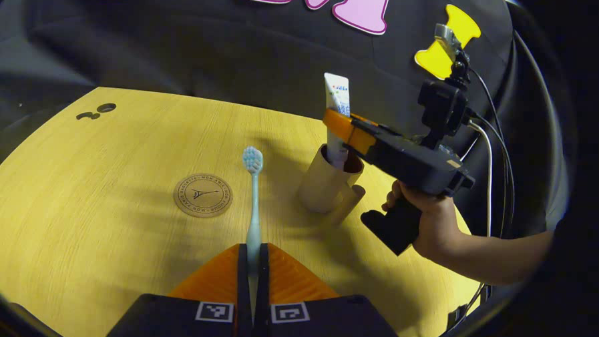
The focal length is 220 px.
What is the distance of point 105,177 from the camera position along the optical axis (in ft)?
0.745

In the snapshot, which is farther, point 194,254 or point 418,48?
point 418,48

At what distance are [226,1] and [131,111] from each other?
0.363 meters

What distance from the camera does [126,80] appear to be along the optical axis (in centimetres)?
38.5

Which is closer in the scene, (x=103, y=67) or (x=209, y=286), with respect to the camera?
(x=209, y=286)

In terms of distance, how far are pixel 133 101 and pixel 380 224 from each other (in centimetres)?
59.8

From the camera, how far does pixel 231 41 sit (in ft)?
1.257

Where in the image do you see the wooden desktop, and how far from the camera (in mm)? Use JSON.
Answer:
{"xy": [96, 189], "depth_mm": 205}

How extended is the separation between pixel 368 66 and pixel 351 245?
0.477m

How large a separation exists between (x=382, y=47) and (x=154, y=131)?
1.924 ft

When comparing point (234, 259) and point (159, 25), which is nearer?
point (234, 259)

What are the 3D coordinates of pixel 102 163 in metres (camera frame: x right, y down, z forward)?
(-0.319, -0.003, 0.241)

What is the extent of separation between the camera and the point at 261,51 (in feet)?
1.387

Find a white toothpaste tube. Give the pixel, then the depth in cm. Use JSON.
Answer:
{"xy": [338, 105], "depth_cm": 25.9}

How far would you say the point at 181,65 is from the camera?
0.405 m

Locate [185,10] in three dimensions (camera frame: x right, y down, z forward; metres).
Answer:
(-0.219, -0.383, 0.284)

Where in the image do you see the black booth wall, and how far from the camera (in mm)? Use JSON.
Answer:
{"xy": [203, 49], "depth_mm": 382}

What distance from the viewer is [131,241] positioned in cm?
18.4

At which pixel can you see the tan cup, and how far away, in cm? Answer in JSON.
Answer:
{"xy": [322, 183], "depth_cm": 30.1}

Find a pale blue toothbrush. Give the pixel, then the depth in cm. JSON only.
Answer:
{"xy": [254, 228], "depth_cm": 14.2}

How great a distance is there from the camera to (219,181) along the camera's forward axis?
0.317 meters

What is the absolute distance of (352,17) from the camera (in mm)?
370

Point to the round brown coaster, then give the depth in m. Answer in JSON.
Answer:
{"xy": [203, 195], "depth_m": 0.285}
